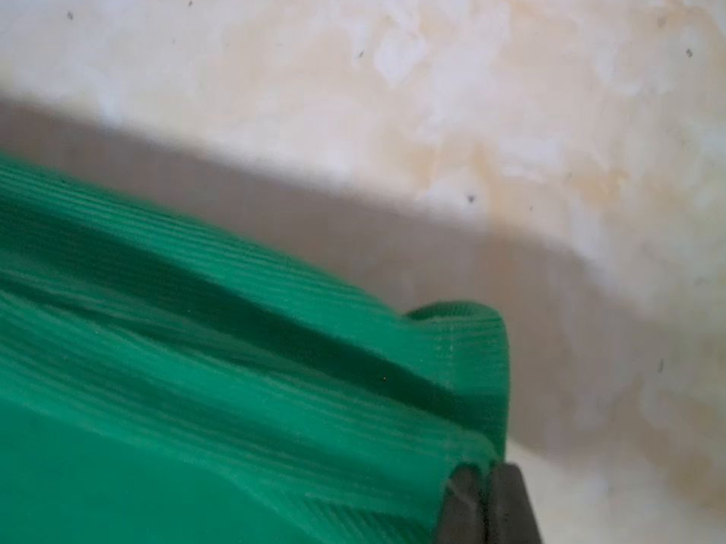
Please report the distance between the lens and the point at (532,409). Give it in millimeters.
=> 143 millimeters
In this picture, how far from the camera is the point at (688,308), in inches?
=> 5.3 inches
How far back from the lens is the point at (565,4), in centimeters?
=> 14.5 centimeters
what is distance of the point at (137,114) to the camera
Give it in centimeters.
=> 17.2 centimeters
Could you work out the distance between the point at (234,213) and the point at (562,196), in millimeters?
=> 98 millimeters
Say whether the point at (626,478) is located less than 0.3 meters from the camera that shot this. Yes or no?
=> Yes
